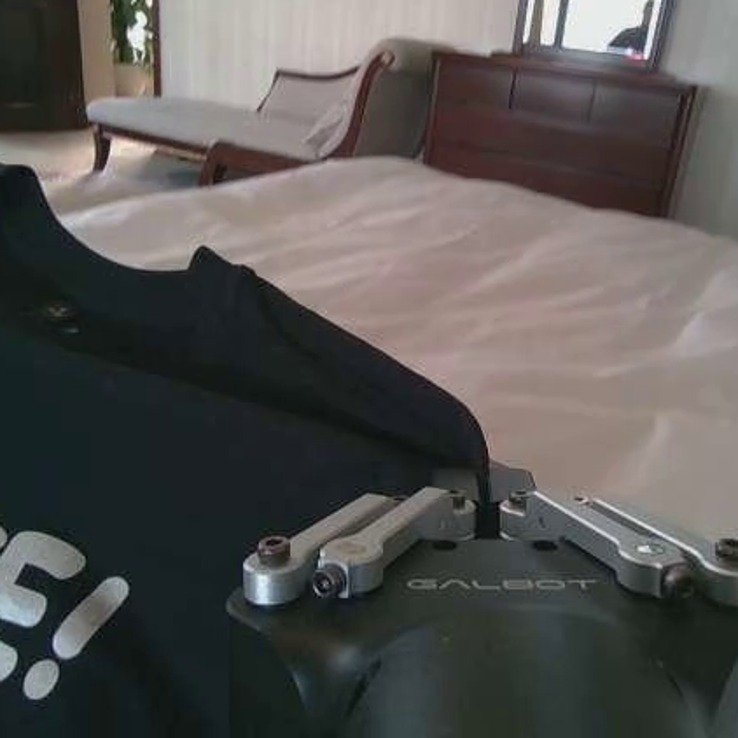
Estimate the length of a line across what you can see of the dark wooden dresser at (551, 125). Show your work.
Actual size ≈ 110.5 cm
Edges: (434, 104), (683, 150)
Size in the image = √((683 − 434)² + (150 − 104)²) = 253 px
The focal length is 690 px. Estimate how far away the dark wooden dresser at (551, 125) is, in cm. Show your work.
Distance from the camera = focal length × actual size ÷ size in the image = 690 × 110.5 ÷ 253 = 301.4 cm
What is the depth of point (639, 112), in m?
2.745
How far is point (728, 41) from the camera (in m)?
2.944
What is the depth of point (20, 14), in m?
4.244
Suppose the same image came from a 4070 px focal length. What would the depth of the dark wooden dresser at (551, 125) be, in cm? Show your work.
Distance from the camera = focal length × actual size ÷ size in the image = 4070 × 110.5 ÷ 253 = 1777.6 cm
